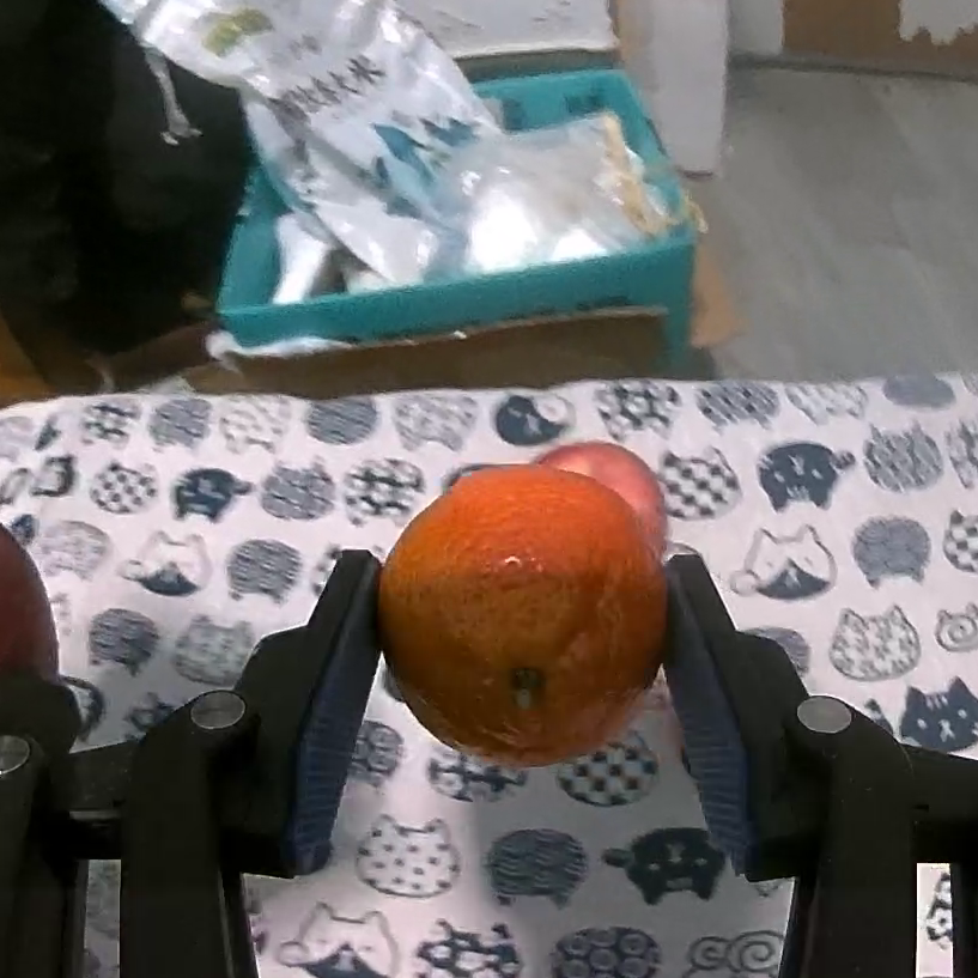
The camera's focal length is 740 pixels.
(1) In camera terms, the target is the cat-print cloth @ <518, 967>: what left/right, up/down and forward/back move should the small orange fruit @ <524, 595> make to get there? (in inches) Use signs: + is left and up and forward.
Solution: +0, -8, +5
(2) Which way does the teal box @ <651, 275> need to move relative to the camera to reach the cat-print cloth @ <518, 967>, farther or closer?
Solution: closer
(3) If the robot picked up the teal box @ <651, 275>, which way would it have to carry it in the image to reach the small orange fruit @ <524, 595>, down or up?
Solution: down
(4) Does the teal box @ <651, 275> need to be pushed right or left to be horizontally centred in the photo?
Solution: left
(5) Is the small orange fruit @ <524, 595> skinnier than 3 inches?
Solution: yes
